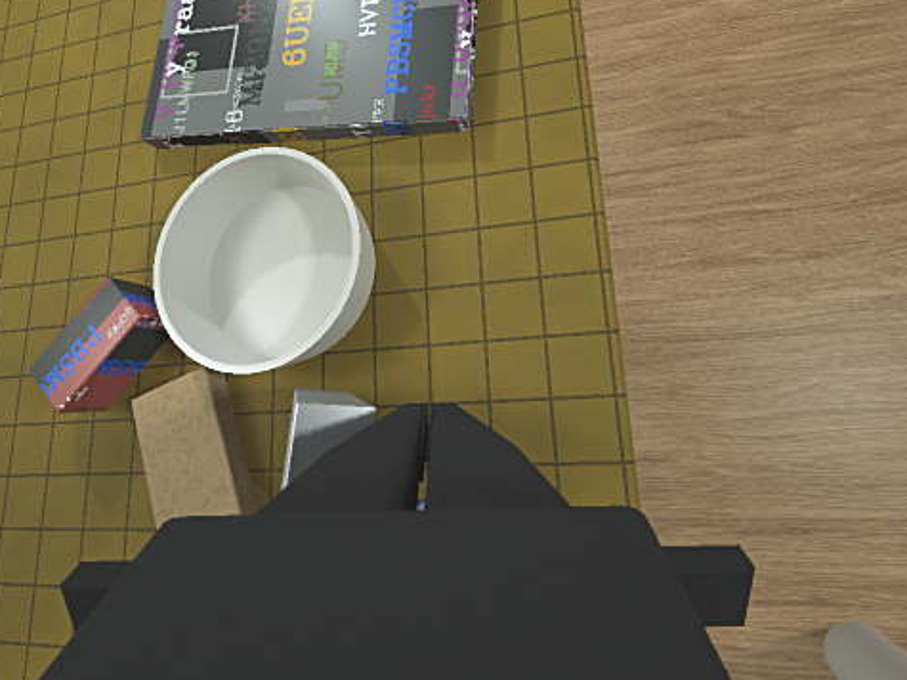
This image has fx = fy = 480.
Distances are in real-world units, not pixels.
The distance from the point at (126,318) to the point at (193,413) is 2 in.
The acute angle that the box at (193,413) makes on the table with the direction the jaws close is 69 degrees.
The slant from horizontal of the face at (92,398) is 90 degrees.
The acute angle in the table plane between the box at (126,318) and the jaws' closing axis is 47 degrees.
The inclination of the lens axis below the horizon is 75 degrees.
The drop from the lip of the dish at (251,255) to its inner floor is 1 in.
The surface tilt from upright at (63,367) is 90 degrees.
